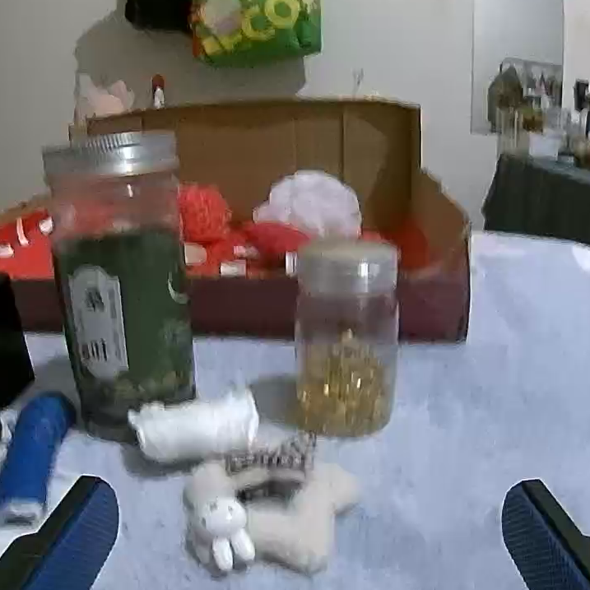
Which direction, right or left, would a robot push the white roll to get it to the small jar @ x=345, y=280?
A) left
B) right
B
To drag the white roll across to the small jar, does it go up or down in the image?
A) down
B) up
B
